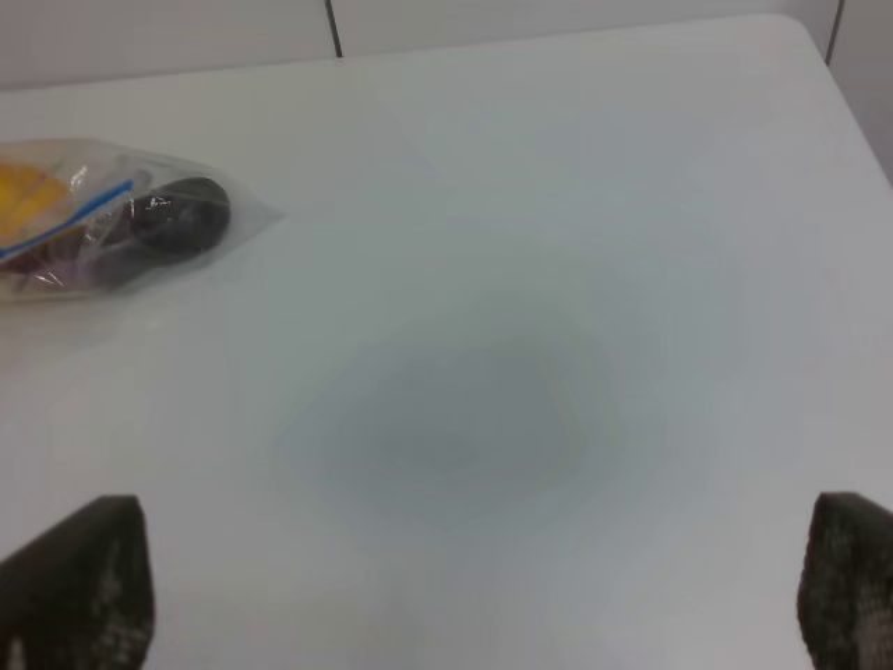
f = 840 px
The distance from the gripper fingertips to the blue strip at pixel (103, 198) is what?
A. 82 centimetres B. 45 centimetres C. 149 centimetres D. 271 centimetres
B
